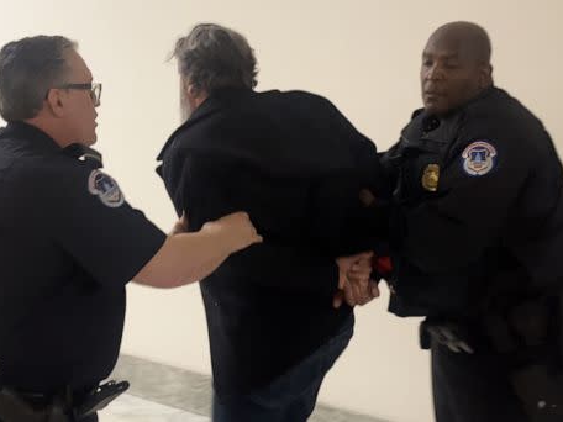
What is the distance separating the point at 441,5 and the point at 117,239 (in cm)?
164

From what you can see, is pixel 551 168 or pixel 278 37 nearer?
pixel 551 168

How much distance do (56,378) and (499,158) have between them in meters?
1.05

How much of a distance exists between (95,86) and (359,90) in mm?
1352

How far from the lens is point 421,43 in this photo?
268cm

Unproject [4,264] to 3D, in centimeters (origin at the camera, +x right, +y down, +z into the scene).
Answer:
(-55, 11, 149)

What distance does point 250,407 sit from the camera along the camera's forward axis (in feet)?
5.72

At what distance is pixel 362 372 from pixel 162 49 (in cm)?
171

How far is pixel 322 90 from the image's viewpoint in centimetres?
297

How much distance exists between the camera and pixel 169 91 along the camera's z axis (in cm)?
347

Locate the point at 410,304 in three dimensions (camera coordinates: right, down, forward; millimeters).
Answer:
(307, 222, 1775)

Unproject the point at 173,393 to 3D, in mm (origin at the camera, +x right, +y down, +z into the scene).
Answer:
(-512, 864, 3555)

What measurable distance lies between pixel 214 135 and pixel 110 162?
2.24 metres

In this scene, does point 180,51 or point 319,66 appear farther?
point 319,66

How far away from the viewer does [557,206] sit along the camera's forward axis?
1.68 meters

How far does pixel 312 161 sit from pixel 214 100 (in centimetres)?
27

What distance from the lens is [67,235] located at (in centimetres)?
146

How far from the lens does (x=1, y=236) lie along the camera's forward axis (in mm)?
1482

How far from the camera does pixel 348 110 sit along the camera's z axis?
291 centimetres

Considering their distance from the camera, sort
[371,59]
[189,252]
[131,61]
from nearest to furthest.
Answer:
[189,252], [371,59], [131,61]

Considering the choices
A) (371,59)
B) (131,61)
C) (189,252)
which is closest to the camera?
(189,252)

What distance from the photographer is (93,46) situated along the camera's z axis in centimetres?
371

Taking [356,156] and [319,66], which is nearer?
[356,156]
